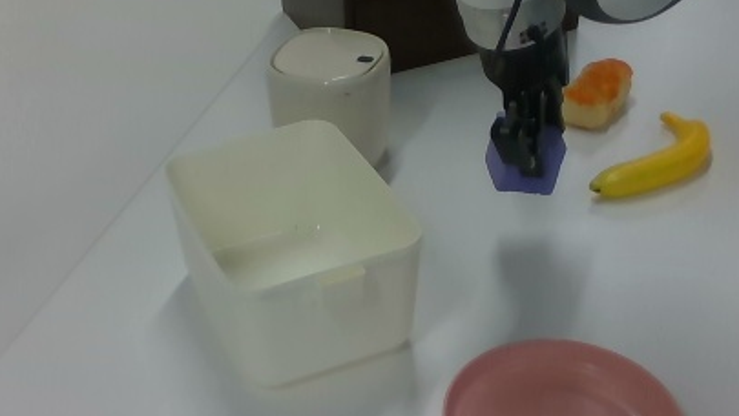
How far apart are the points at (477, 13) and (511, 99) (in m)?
0.108
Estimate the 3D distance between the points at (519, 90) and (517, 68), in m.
0.027
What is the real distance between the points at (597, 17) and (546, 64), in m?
0.144
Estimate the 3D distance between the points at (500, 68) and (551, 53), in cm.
4.6
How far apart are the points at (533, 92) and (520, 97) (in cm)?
2.3
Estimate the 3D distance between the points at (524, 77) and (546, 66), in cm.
2.1
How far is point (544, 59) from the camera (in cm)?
97.7
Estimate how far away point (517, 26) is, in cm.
93.6
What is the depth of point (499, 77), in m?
1.000
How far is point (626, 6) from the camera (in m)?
0.814
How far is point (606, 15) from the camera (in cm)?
82.7
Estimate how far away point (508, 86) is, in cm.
100.2
